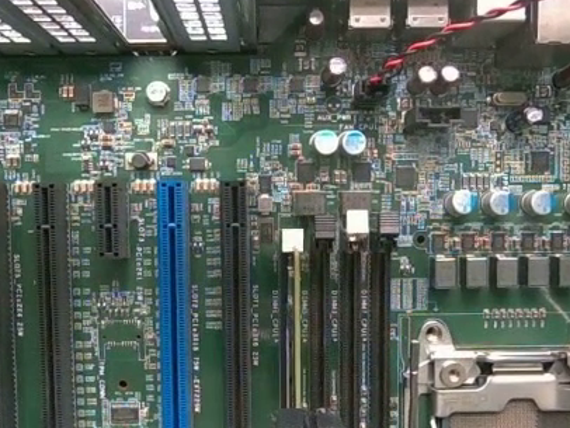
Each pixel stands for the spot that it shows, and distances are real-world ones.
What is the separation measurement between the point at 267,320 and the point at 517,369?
0.087 m

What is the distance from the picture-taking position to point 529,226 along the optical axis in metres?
0.192

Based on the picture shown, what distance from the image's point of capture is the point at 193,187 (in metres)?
0.188

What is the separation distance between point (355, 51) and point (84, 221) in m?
0.108

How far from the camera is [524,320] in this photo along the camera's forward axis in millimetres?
193

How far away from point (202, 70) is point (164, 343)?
92 millimetres

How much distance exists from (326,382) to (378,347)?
22 mm

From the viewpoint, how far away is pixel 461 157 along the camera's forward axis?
0.191 metres

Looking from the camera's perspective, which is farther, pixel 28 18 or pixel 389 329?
pixel 389 329

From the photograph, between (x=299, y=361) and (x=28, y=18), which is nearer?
(x=28, y=18)

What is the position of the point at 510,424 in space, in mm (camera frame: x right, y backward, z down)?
(78, -190, 73)

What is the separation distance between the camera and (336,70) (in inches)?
7.01

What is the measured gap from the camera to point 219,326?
18.9cm

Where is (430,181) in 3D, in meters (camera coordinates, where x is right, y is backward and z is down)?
(0.050, -0.191, -0.011)

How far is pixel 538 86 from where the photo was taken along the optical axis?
0.192 metres

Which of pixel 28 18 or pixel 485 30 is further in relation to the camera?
pixel 485 30

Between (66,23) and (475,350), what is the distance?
167 mm

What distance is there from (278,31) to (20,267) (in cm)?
11.9

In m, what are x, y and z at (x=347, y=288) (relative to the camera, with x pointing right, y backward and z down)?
(0.021, -0.188, 0.025)

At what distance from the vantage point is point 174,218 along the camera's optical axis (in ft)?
0.596

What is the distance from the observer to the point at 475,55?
19.1cm
